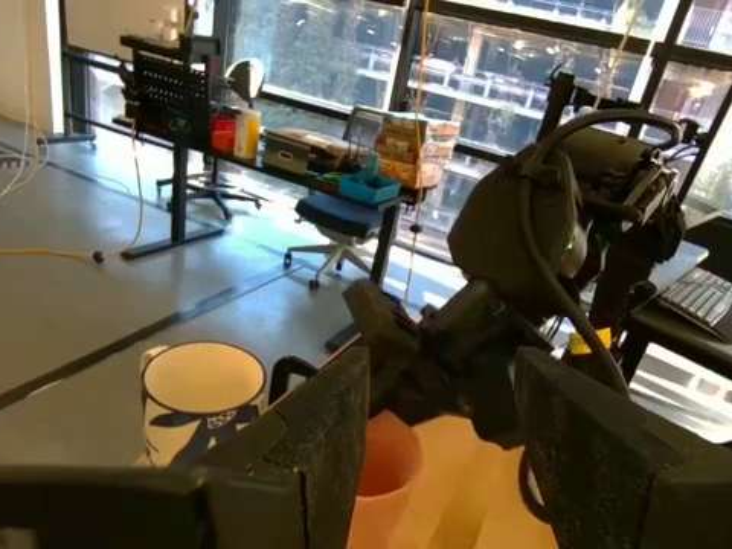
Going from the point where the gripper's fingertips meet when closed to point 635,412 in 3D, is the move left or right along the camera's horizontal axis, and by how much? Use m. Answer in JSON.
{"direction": "right", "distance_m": 0.024}

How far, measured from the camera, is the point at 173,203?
121.87 inches

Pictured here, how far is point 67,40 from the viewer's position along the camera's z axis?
3.771 meters

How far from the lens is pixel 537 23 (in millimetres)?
3186

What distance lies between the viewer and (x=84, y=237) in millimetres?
2970

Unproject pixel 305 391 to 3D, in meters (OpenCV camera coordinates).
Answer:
(-0.010, 0.019, 0.082)

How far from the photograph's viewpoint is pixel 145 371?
1.126ft

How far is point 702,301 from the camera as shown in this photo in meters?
1.218

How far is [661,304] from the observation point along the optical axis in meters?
1.188

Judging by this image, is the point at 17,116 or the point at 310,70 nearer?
the point at 310,70

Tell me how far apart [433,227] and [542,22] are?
1.563 meters

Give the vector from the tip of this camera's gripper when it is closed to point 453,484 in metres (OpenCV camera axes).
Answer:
(0.101, 0.260, 0.540)

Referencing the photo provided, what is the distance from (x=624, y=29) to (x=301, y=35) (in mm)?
2240

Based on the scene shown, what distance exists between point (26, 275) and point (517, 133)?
3038mm

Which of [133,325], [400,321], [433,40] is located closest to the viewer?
[400,321]

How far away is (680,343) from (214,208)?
3.334 metres

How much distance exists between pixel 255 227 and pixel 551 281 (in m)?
3.530

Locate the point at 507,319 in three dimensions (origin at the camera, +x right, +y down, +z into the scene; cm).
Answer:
(8.6, 2.7, 29.4)

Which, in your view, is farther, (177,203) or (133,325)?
(177,203)

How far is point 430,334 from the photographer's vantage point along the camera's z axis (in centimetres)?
31.8

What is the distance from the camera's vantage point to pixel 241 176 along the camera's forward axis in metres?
3.961

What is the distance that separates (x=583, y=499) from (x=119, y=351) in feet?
7.623

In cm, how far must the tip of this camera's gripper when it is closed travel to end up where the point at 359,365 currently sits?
2.3

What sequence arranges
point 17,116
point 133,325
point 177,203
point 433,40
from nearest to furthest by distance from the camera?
1. point 133,325
2. point 177,203
3. point 433,40
4. point 17,116

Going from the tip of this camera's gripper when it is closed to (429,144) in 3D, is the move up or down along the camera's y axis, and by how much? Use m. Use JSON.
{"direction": "up", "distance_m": 0.671}

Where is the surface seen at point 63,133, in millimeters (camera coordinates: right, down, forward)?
(-2473, -1154, 4173)

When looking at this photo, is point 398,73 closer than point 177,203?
No
